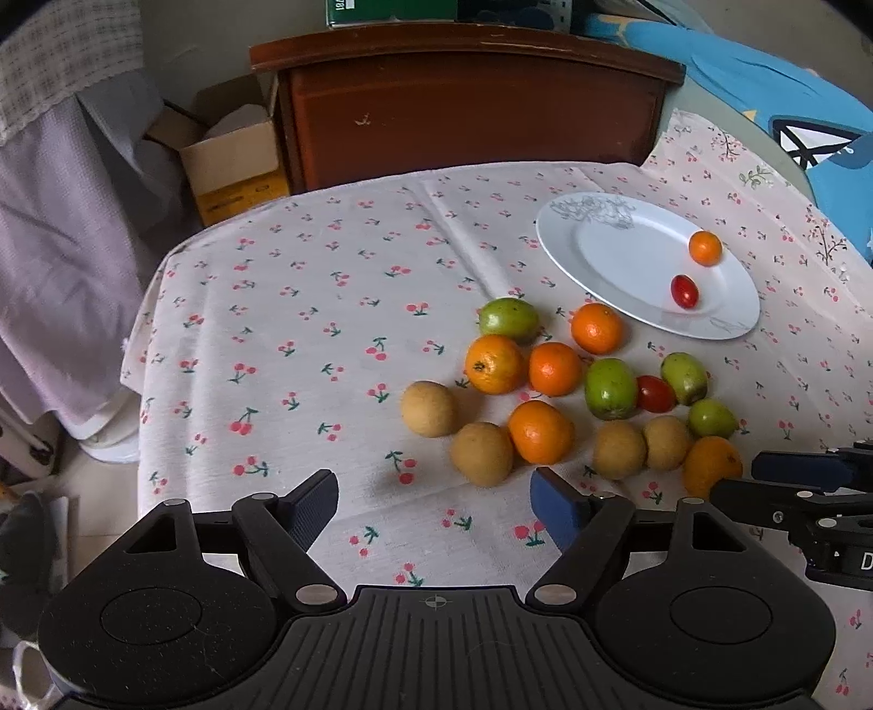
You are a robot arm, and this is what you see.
If this image were mirrored left-to-right, would the small orange at column 495, row 368 then be to the right or left of the red fruit at column 683, row 289?
[A] right [B] left
Answer:
A
From the camera's viewpoint, on which side of the red fruit at column 683, row 289 is the small orange at column 495, row 368 not located: left or right?
[A] right [B] left
Answer:
A
Imagine wiping the image blank with a sideways stroke beginning at the left border. Does the cardboard box at column 234, row 171 vanish ahead of the centre point?
[A] no [B] yes
Answer:
B
Because of the cardboard box at column 234, row 171, which side of the frame is the safe lane, right or left?
[A] left [B] right
Answer:
B
